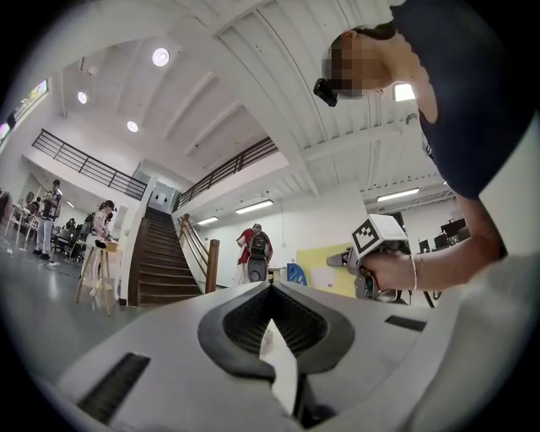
How far does the folder at pixel 325,269 lie from the point of view of this shot? Answer in a sentence.
Along the camera's viewing axis, the folder at pixel 325,269 is 0.33 metres out.
The blue holder at pixel 295,274 or the spot at pixel 241,226, farther from camera? Answer in a sentence.
Comparing the blue holder at pixel 295,274 with the spot at pixel 241,226, the object at greater depth is the spot at pixel 241,226.
From this vantage point, how far off is the spot at pixel 208,272? Answer in a sentence.
Along the camera's viewing axis, the spot at pixel 208,272 is 2.27 metres out.
Which one is less deep in the scene, the spot at pixel 381,259 or the spot at pixel 238,223? Answer in a sentence.
Looking at the spot at pixel 381,259 and the spot at pixel 238,223, what sits nearer the lens is the spot at pixel 381,259.
Figure out whether the spot at pixel 320,258 or the spot at pixel 254,222 is nearer the camera. Answer in a sentence.
Between the spot at pixel 254,222 and the spot at pixel 320,258, the one that comes first in depth is the spot at pixel 320,258.
I want to know how far the spot at pixel 340,242 is from the camera. Answer in a sentence.
The spot at pixel 340,242 is at a depth of 2.41 metres.
